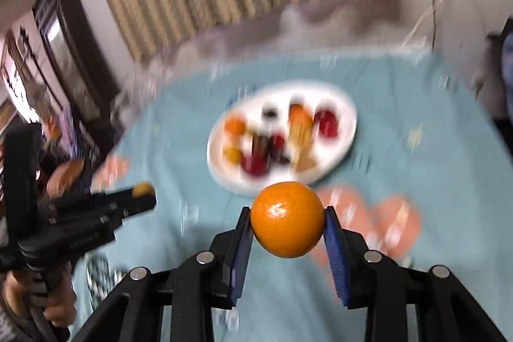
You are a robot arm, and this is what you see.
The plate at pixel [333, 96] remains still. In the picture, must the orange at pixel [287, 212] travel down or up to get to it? up
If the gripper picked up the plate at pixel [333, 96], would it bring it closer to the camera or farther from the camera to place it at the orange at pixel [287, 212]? closer
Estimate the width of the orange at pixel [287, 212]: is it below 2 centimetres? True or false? false
